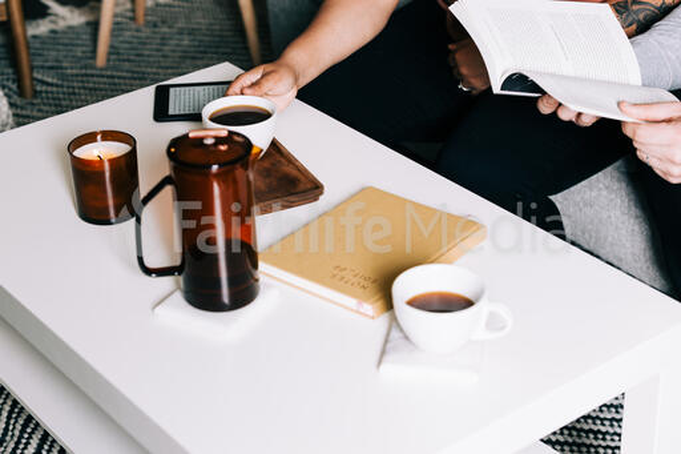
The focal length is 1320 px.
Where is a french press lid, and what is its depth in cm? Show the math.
Pixel: (209, 148)
Edges: (166, 151), (252, 145)
Size in the image = √((252 − 166)² + (151 − 145)²) = 86 px
Actual size ≈ 8.6 cm
Depth = focal length × actual size / size in the image = 1320 × 8.6 / 86 = 132.0 cm
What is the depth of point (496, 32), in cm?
162.7
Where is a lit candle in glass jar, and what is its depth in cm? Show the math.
Pixel: (104, 176)
Edges: (100, 131), (109, 223)
Size in the image = √((109 − 100)² + (223 − 131)²) = 92 px
Actual size ≈ 10.5 cm
Depth = focal length × actual size / size in the image = 1320 × 10.5 / 92 = 150.7 cm
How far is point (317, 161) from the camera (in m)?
1.621
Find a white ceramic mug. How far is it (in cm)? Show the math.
Pixel: (451, 321)
Edges: (393, 292), (510, 328)
Size in the image = √((510 − 393)² + (328 − 292)²) = 122 px
Actual size ≈ 11.9 cm
Depth = focal length × actual size / size in the image = 1320 × 11.9 / 122 = 128.8 cm
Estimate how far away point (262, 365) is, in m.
1.296
